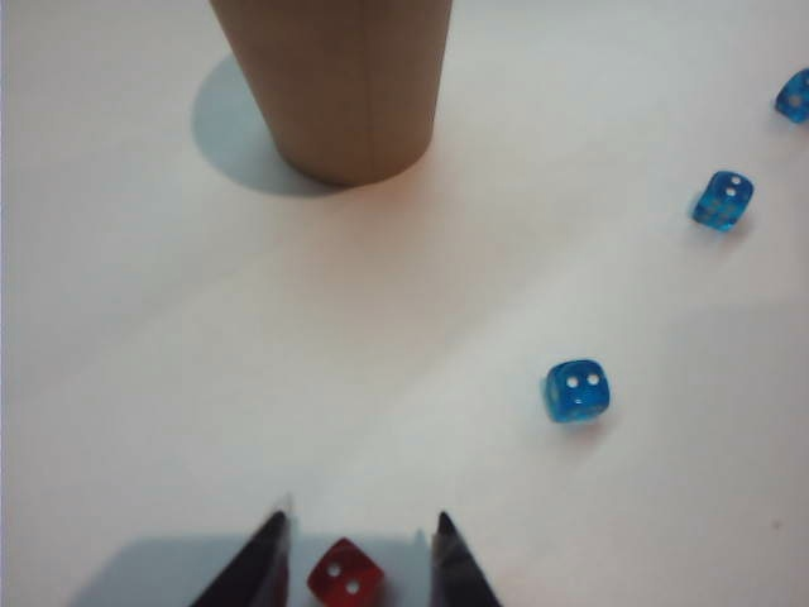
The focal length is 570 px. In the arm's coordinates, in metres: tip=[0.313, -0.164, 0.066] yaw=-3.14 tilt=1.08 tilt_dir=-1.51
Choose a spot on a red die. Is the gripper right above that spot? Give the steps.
Red die: at (348, 581)
Spot straight below the gripper: (377, 558)
Offset right in the picture ≈ -0.005 m
Offset up in the picture ≈ -0.004 m
Picture right, in the arm's axes = (cos(yaw), sin(yaw)) = (cos(-3.14), sin(-3.14)) = (-1.000, -0.002)
Picture up, in the arm's axes = (-sin(yaw), cos(yaw)) = (0.002, -1.000)
Move = offset right * picture right + offset up * picture up = -0.005 * (-1.000, -0.002) + (-0.004) * (0.002, -1.000) = (0.005, 0.004) m
Target = tip + move = (0.313, -0.164) + (0.005, 0.004) = (0.318, -0.160) m
Distance to move = sqrt(0.005^2 + 0.004^2) = 0.006 m
Lined up (within 0.02 m)? 0.006 < 0.02, so yes
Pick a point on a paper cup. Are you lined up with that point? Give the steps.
Paper cup: at (339, 79)
Spot straight below the gripper: (377, 558)
Offset right in the picture ≈ -0.009 m
Offset up in the picture ≈ 0.097 m
Picture right, in the arm's axes = (cos(yaw), sin(yaw)) = (cos(-3.14), sin(-3.14)) = (-1.000, -0.002)
Picture up, in the arm's axes = (-sin(yaw), cos(yaw)) = (0.002, -1.000)
Move = offset right * picture right + offset up * picture up = -0.009 * (-1.000, -0.002) + 0.097 * (0.002, -1.000) = (0.009, -0.097) m
Target = tip + move = (0.313, -0.164) + (0.009, -0.097) = (0.322, -0.261) m
Distance to move = sqrt(0.009^2 + (-0.097)^2) = 0.097 m
Lined up (within 0.02 m)? 0.097 >= 0.02, so no
